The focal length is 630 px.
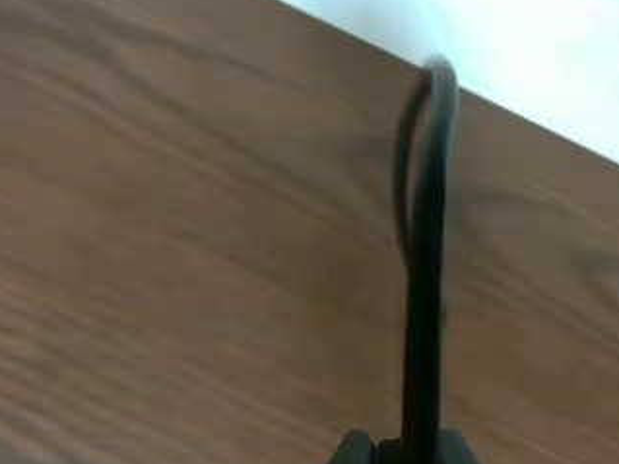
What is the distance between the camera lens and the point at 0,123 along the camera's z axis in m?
0.43

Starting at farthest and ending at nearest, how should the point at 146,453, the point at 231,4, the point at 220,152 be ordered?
the point at 231,4 → the point at 220,152 → the point at 146,453

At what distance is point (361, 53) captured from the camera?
1.620ft

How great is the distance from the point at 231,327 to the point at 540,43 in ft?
0.93

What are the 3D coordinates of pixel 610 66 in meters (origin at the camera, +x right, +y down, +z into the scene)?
(0.210, -0.116, 0.416)

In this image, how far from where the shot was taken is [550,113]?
47.9 cm

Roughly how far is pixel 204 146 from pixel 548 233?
257 millimetres

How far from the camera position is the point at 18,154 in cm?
42.3

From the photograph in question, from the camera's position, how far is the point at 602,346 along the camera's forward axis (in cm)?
42.9

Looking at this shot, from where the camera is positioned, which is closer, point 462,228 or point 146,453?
point 146,453

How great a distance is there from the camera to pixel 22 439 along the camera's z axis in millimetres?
361

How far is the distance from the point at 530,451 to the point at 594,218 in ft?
0.62

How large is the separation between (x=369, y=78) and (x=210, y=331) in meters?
0.23

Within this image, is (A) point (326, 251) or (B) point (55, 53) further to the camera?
(B) point (55, 53)

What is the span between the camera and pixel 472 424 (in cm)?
39.5

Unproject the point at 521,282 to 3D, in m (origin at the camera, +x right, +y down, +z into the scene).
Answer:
(0.153, 0.036, 0.438)

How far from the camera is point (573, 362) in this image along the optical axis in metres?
0.42

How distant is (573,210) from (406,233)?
14.1 cm

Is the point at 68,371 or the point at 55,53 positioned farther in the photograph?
the point at 55,53

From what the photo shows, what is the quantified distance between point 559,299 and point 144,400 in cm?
28.5

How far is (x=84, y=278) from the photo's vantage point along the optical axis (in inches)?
15.71

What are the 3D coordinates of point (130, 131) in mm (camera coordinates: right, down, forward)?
(-116, -67, 441)

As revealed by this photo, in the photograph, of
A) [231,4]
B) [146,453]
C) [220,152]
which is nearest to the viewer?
[146,453]
